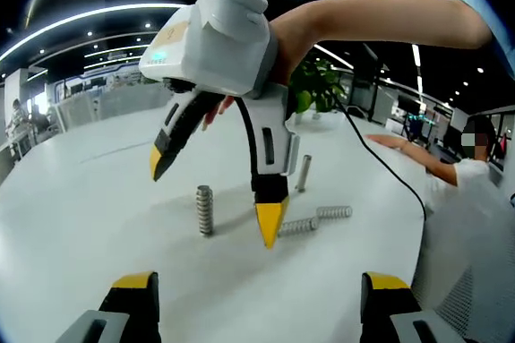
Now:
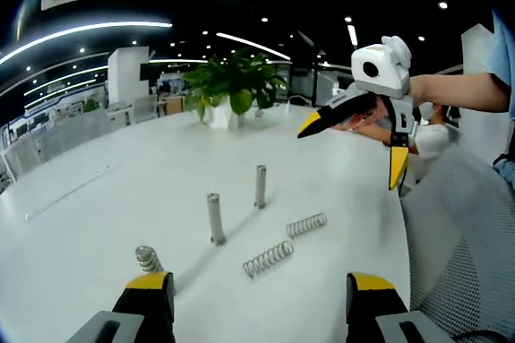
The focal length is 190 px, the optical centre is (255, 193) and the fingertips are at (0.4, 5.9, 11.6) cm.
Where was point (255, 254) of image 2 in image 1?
[287, 223]
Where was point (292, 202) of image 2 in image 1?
[328, 194]
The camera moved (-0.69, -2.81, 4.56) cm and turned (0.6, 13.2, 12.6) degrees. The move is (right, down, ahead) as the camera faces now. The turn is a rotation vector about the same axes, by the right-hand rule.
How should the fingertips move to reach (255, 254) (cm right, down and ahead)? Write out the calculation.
In image 1: (287, 223)
Lens distortion: too large to triangulate
Depth: about 19.1 cm
Right of the camera: about 0.0 cm
Down from the camera: about 6.4 cm
From the fingertips = (right, down, depth) - fingertips = (0.0, 6.4, 19.1) - (0.4, 5.9, 11.6) = (-0.4, 0.5, 7.5) cm
Is that point where the fingertips would close? no
